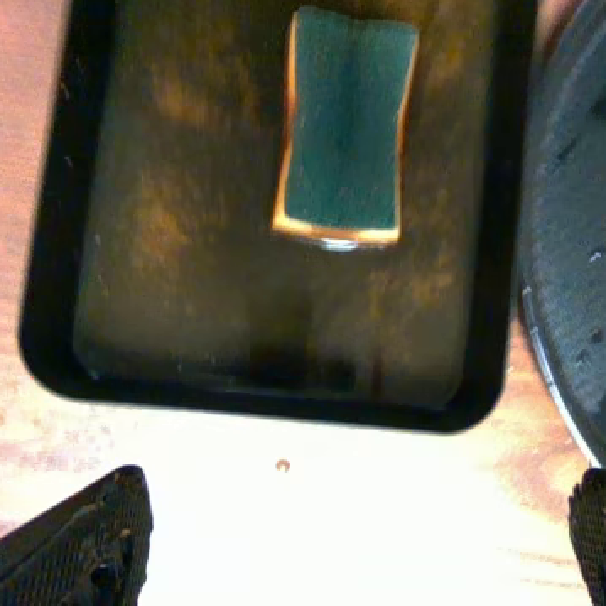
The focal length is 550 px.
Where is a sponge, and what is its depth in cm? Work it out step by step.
Pixel: (348, 54)
Edge pixels: (285, 124), (403, 135)
Size in pixels = √((403 − 285)² + (135 − 124)²) = 119 px
Physical size ≈ 4.9 cm
Distance = focal length × physical size / size in pixels = 550 × 4.9 / 119 = 22.6 cm
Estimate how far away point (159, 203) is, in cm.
23.8
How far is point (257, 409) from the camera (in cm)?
21.3
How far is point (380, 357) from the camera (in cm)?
25.2
